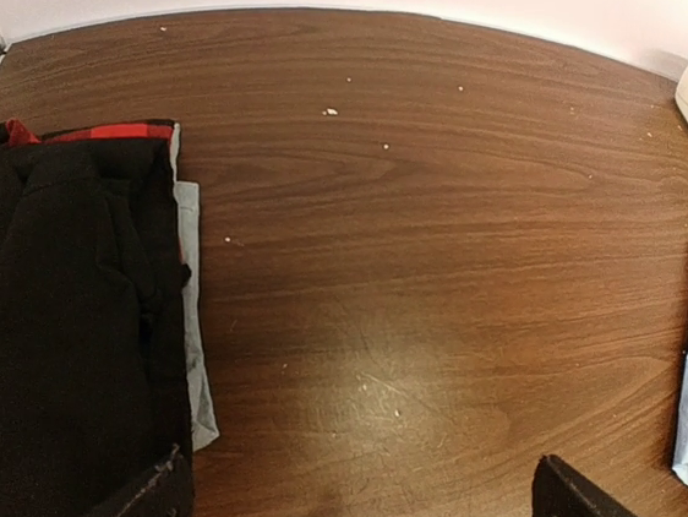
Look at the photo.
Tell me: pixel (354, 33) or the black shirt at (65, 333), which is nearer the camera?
black shirt at (65, 333)

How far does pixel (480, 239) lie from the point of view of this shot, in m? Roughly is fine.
0.29

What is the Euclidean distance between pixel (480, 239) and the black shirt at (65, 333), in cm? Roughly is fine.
27

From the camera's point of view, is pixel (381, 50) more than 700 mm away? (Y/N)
N

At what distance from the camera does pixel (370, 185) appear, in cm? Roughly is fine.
30

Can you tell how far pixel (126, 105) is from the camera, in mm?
305

